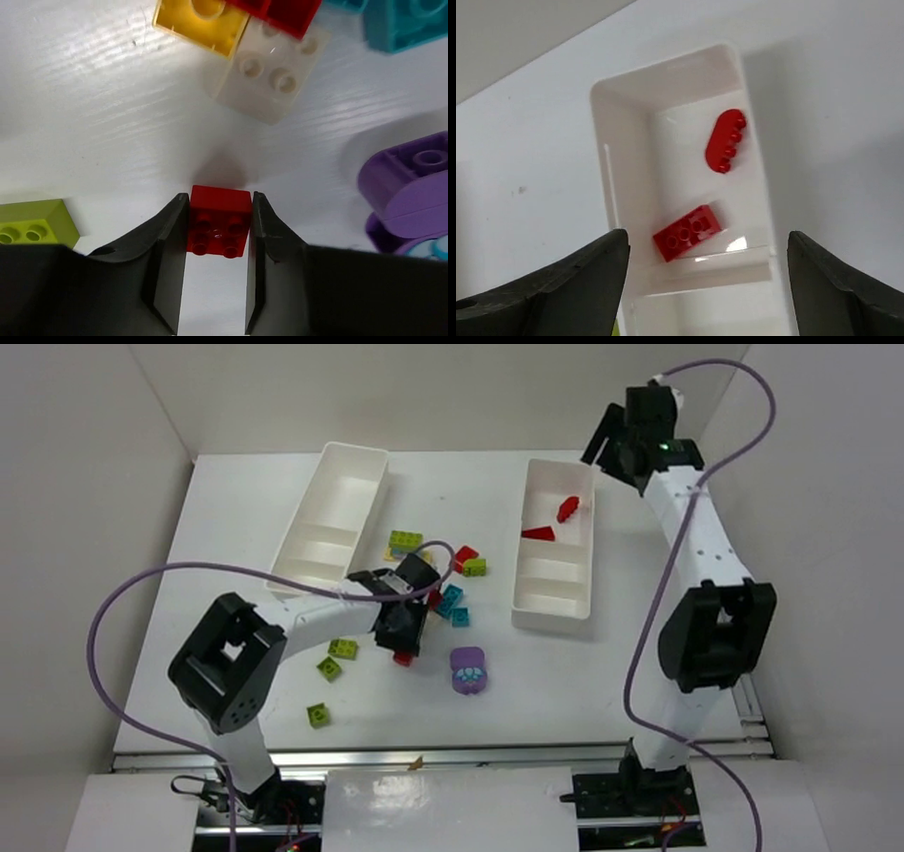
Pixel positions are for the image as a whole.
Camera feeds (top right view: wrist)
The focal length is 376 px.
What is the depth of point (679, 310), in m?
0.40
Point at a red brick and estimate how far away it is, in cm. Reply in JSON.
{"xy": [688, 230], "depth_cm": 37.6}
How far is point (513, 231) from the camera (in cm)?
46.7
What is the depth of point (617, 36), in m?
0.43
